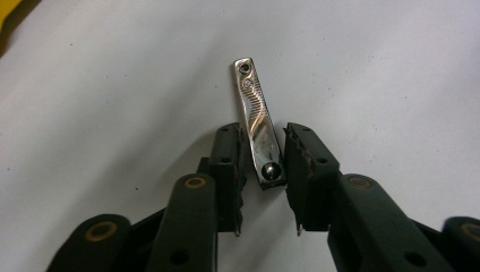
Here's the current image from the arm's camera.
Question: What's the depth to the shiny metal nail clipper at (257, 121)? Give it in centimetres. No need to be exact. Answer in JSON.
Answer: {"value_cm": 10}

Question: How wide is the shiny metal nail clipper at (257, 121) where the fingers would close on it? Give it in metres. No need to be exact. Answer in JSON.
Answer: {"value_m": 0.01}

